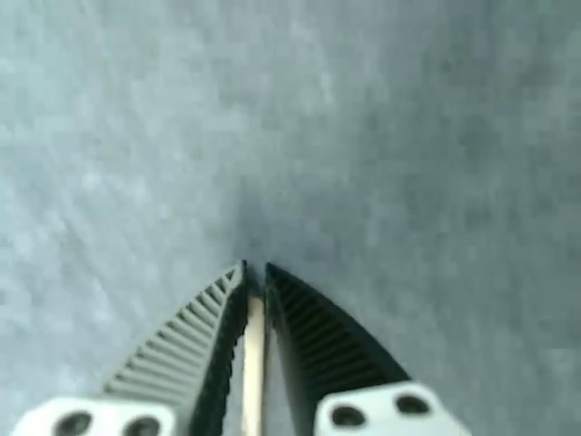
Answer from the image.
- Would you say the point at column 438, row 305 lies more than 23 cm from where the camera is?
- nope
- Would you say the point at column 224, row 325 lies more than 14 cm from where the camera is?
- nope
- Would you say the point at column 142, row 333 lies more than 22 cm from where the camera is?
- nope
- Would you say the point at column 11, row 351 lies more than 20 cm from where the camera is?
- nope
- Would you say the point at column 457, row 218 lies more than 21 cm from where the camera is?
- nope
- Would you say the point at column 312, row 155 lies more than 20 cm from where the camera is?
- nope
